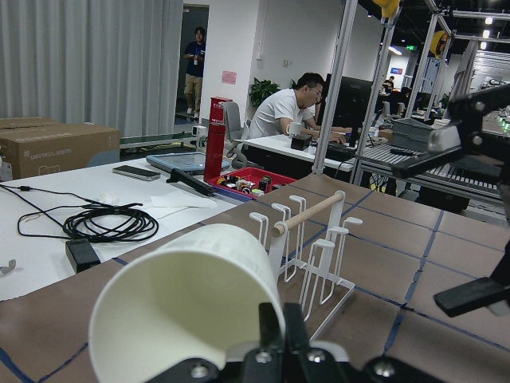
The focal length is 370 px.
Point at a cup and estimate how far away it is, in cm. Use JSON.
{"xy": [183, 302], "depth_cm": 20.5}
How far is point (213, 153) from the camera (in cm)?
135.3
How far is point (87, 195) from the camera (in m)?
1.112
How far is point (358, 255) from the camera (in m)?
0.830
